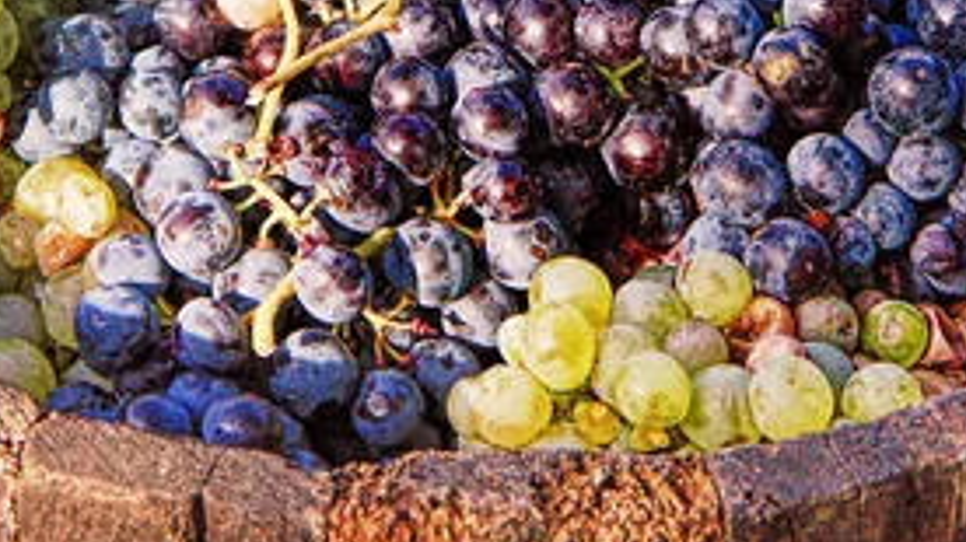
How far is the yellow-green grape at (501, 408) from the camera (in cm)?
101.9
